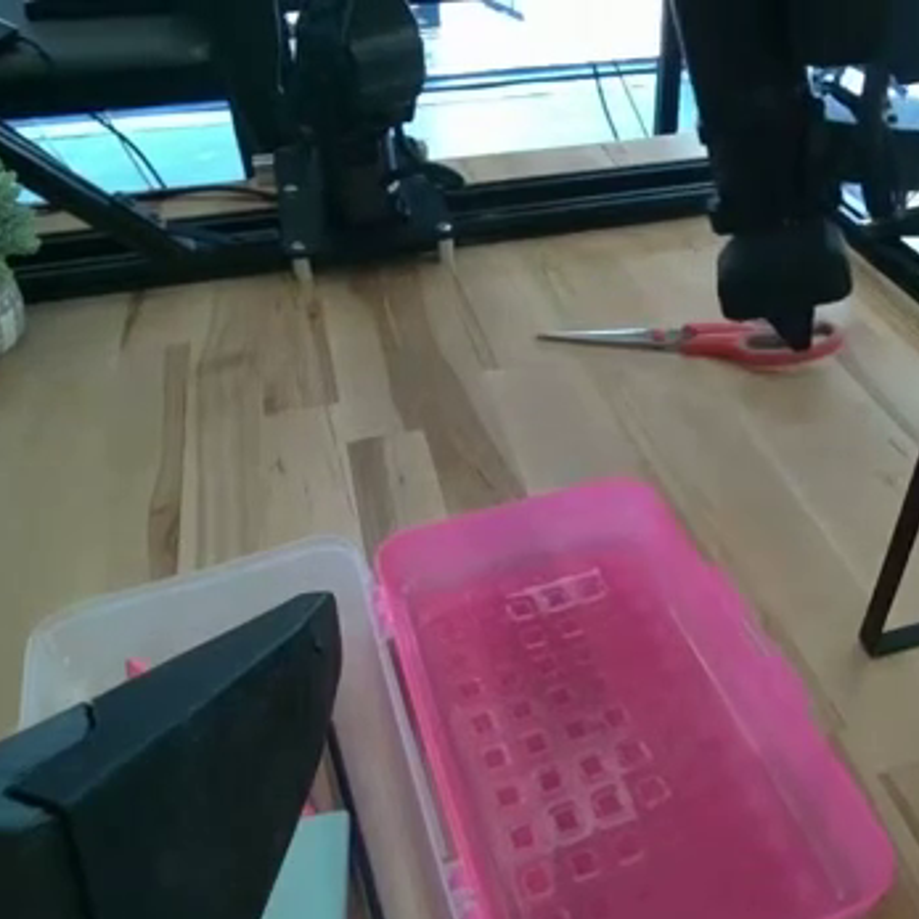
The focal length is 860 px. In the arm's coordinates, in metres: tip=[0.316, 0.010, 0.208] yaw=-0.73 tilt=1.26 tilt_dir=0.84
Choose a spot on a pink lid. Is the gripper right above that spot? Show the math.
Pink lid: pixel (660, 819)
Going straight down, the gripper lands: below the image
Error right in the image ≈ 0.017 m
Error up in the image ≈ 0.096 m
Image right, in the arm's axes = (cos(yaw), sin(yaw)) = (cos(-0.73), sin(-0.73)) = (0.745, -0.667)
Image up, in the arm's axes = (-sin(yaw), cos(yaw)) = (0.667, 0.745)
Move = error right · image right + error up · image up = 0.017 · (0.745, -0.667) + 0.096 · (0.667, 0.745) = (0.077, 0.060) m
New position = tip + move = (0.316, 0.010) + (0.077, 0.060) = (0.393, 0.070) m
Distance to move = √(0.077² + 0.060²) = 0.098 m
Lined up (within 0.02 m)? 0.098 ≥ 0.02, so no
